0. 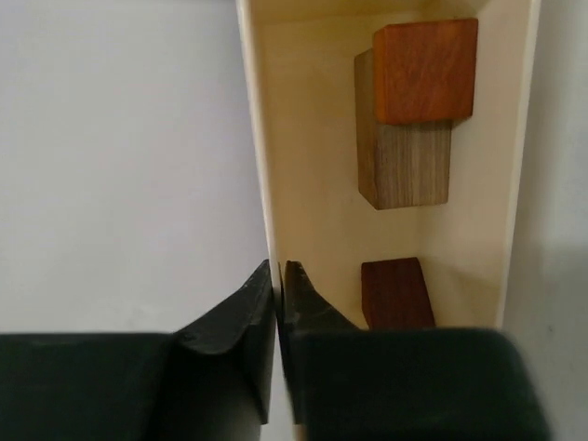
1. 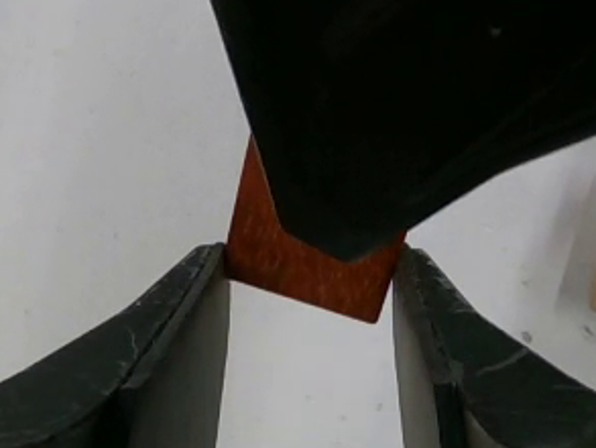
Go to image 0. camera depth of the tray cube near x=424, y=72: 12.2 cm
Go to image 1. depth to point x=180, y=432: 10.7 cm
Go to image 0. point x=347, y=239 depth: 18.9 cm
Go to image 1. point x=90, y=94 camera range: 42.7 cm
